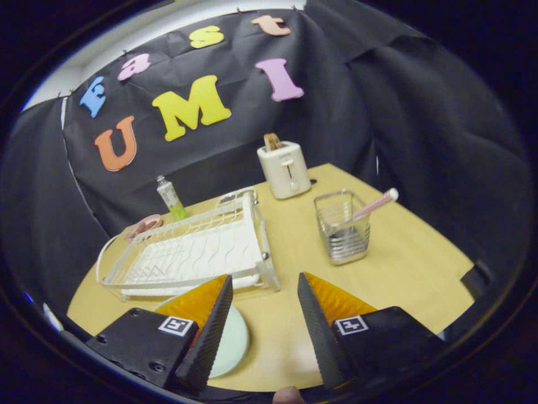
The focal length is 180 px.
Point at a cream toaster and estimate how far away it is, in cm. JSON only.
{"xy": [284, 168], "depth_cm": 51.4}
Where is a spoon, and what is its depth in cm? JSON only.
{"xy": [375, 205], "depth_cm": 19.9}
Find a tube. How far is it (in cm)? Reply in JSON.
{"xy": [170, 198], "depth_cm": 59.6}
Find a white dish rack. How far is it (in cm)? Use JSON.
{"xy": [195, 255], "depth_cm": 39.3}
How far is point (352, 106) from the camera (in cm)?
73.1
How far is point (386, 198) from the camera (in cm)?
17.9
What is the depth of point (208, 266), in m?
0.346
